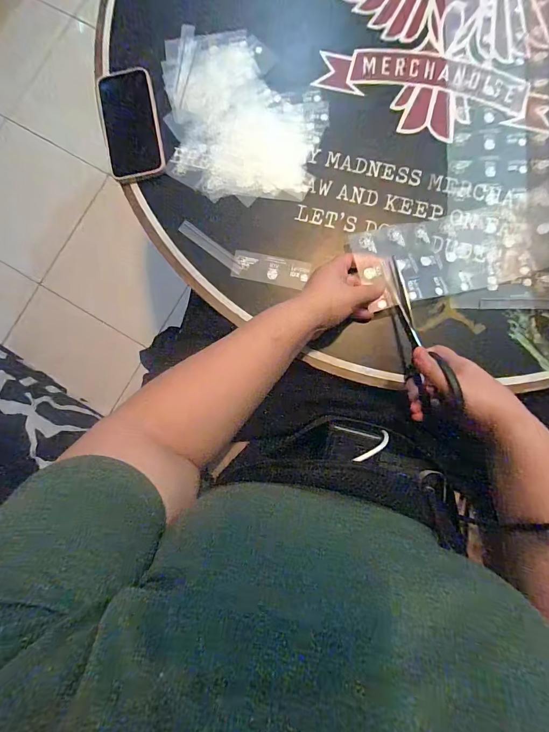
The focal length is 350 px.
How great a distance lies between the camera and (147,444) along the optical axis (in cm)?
30.1

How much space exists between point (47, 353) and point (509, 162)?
4.005 feet

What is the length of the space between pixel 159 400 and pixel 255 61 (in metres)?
0.492

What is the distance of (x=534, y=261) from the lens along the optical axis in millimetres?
429

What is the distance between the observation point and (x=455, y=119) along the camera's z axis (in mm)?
464

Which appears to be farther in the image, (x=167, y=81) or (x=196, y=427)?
(x=167, y=81)

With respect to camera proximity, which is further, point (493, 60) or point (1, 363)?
point (1, 363)

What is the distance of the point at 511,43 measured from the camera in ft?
1.538

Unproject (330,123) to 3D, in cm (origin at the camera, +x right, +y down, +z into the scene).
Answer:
(7.6, -32.9, 47.1)

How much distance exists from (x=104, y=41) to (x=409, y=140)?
17.85 inches

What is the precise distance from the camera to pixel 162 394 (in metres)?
0.321

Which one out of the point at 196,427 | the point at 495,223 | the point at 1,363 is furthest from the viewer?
the point at 1,363

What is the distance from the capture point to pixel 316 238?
0.461m

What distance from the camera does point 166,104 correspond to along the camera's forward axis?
0.479 metres

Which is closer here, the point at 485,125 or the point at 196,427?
the point at 196,427

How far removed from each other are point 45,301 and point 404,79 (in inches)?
43.02

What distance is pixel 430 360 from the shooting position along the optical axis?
353 millimetres

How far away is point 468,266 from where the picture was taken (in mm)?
445

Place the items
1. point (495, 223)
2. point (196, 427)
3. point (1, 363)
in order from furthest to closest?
point (1, 363), point (495, 223), point (196, 427)

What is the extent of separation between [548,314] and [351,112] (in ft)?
1.214

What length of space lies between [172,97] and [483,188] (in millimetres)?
438

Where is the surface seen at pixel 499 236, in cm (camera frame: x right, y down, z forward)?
(29.0, -16.7, 44.7)

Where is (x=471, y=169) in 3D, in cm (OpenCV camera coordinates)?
(26.1, -25.9, 45.8)
